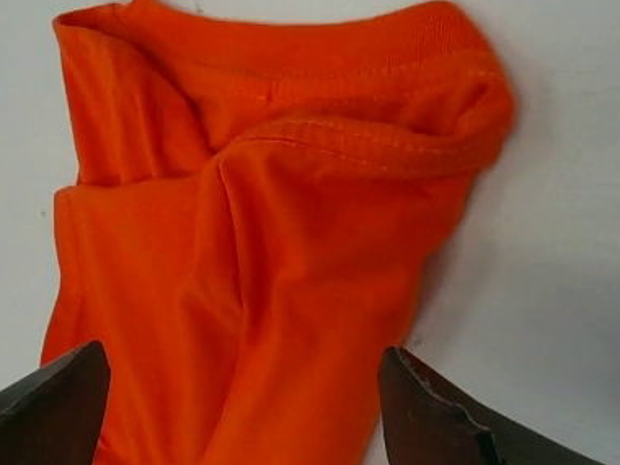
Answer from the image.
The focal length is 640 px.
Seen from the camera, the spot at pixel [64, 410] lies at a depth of 112 mm.
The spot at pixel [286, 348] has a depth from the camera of 216 mm.
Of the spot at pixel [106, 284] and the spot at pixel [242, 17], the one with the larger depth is the spot at pixel [106, 284].
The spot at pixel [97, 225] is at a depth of 304 mm.
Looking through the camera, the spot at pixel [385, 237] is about 191 mm away.
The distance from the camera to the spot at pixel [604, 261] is 167 mm.
